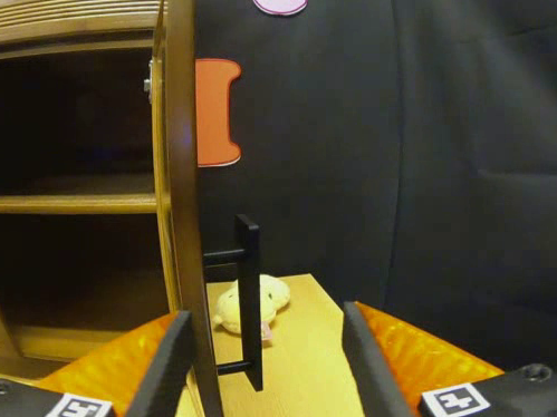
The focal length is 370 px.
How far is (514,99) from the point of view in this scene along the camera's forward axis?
69.7cm

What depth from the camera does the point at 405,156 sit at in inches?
41.18

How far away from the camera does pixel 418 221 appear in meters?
1.03

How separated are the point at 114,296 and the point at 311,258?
0.61 metres

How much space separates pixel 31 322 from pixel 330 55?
108.7 cm

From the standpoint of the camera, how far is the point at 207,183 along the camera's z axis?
3.290ft

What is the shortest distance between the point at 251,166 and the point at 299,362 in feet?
2.02

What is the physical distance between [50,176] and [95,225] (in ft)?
0.85

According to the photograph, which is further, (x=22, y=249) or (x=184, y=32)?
(x=22, y=249)

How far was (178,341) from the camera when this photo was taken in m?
0.12

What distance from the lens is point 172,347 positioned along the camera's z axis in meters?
0.12

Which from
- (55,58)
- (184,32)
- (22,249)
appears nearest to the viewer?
(184,32)

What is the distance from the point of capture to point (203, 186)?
1.00 metres

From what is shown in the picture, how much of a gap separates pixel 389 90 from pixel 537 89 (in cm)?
47.1

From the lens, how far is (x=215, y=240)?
106.1 centimetres

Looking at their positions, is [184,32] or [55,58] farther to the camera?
[55,58]

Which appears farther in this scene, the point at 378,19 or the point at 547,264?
the point at 378,19

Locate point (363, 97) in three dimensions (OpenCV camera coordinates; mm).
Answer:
(259, -368, 995)

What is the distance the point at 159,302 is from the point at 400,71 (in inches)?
39.08

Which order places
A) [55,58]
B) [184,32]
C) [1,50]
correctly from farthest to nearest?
[55,58]
[1,50]
[184,32]

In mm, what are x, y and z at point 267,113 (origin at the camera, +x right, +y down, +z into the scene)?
(-30, -303, 969)

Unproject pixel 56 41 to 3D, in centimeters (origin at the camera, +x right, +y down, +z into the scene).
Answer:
(-27.6, -22.5, 33.2)

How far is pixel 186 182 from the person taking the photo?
0.14m
